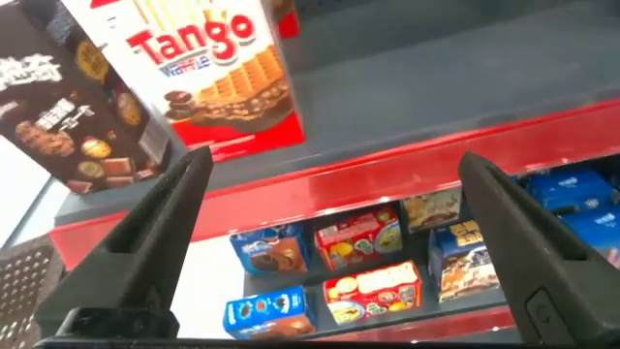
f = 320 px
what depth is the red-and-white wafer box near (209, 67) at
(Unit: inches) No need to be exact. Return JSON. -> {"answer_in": 8}
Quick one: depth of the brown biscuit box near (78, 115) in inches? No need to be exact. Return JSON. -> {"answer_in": 9}
